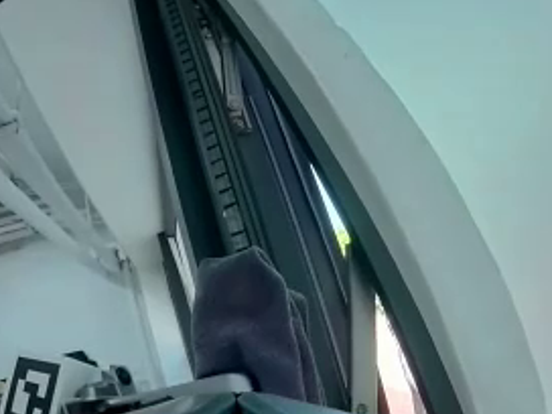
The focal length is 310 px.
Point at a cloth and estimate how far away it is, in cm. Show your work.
Position in the image: (248, 319)
Edges: (191, 324), (305, 324)
Size in pixels = 305 - 191 = 114 px
Real size ≈ 8.3 cm
Depth = focal length · real size / size in pixels = 310 · 8.3 / 114 = 22.6 cm
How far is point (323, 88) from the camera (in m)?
0.29
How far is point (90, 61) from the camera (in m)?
0.57
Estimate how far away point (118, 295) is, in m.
3.23
